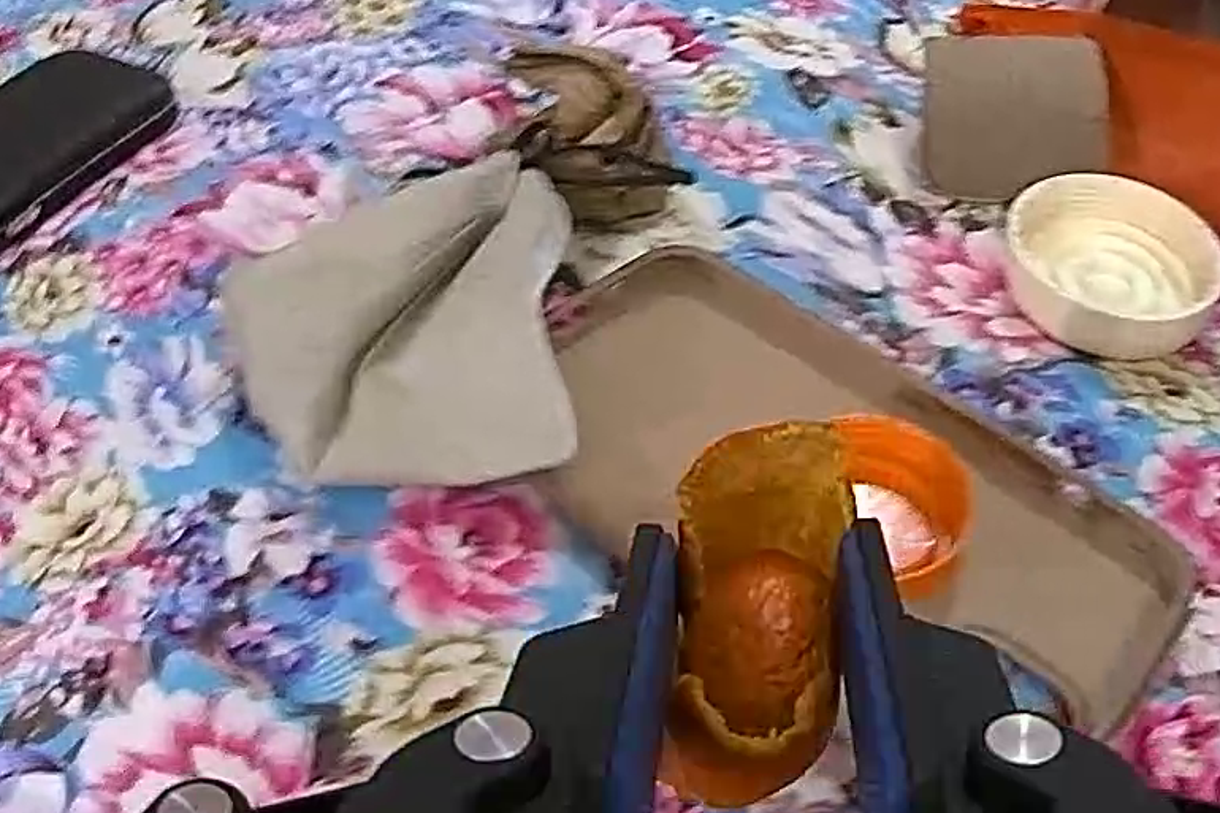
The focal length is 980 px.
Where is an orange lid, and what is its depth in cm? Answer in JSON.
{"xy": [911, 496], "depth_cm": 18.8}
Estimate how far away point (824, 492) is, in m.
0.117
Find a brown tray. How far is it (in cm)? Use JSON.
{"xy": [754, 351], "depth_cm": 22.8}
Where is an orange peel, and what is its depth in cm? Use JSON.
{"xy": [764, 623], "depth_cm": 10.6}
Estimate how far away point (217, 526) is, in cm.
17.9
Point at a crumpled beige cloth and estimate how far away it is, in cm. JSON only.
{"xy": [404, 335], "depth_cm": 20.1}
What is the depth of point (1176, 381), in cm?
23.2
